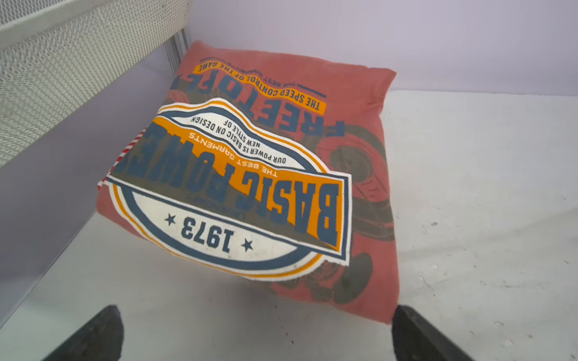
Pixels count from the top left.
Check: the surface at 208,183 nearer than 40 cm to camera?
yes
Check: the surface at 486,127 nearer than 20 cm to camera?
no
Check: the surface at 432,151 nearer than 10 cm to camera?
no
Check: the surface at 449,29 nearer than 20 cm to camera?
no
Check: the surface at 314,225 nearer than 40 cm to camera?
yes
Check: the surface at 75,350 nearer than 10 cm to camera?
yes
